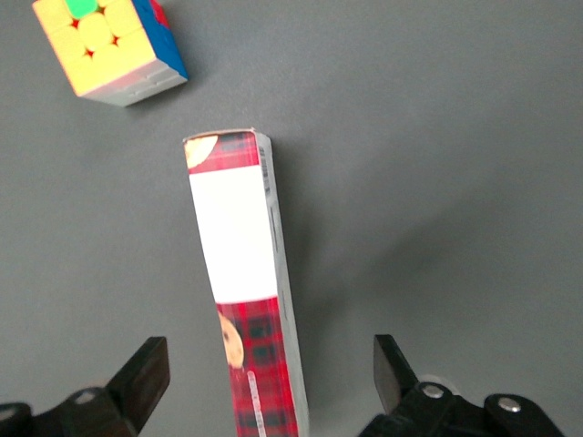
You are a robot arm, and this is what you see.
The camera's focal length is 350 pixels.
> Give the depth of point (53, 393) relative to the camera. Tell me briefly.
Looks like 0.332 m.
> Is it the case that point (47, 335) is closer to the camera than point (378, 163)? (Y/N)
N
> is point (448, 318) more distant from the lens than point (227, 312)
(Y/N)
Y
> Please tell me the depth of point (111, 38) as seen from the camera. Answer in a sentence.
I'd estimate 0.211 m.
